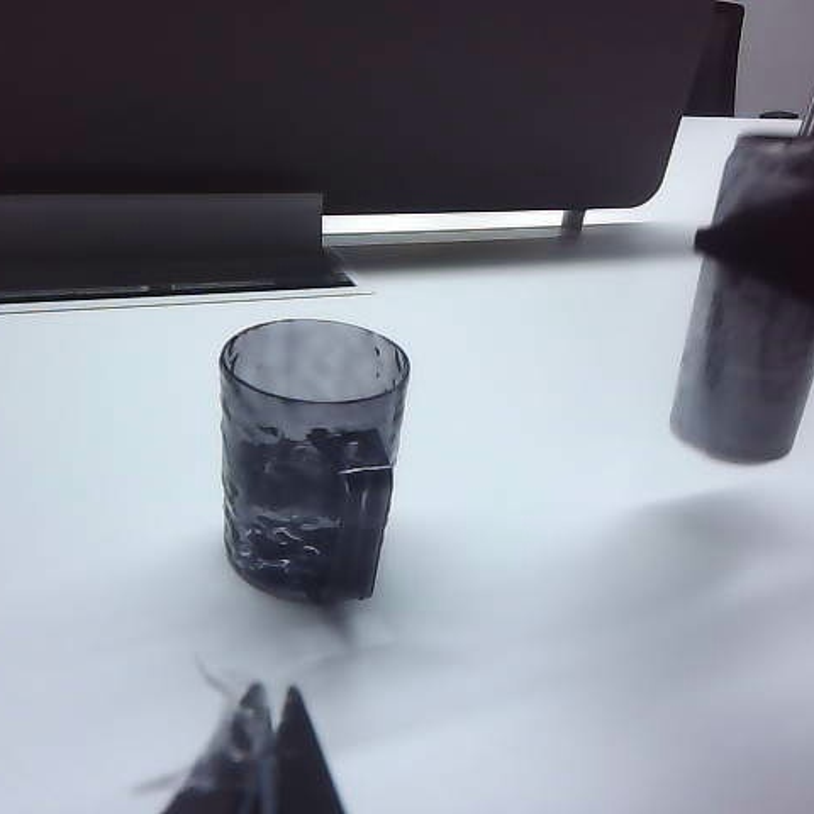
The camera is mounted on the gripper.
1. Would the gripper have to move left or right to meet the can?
right
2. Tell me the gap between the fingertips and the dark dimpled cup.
194 mm
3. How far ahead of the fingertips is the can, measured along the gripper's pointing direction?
251 mm
